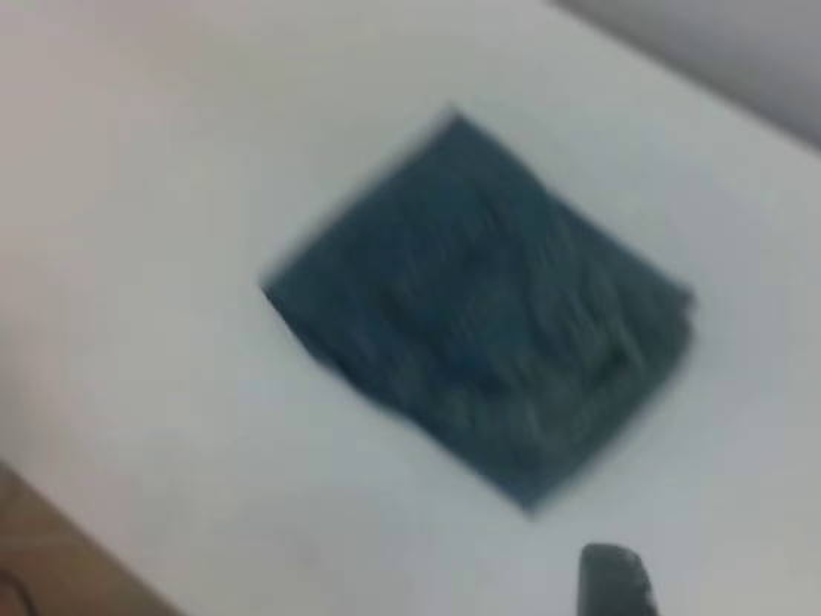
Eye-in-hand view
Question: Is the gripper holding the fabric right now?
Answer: No, it isn't.

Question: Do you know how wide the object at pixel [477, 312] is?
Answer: 26.2 cm

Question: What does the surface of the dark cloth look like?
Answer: It looks wrinkled and uneven, with darker and lighter patches.

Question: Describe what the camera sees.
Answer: A dark blue-green piece of fabric, possibly folded, lies on a plain white surface. A dark gripper tip shows at the bottom edge, and a brownish area is visible in the lower left corner. The picture is blurry.

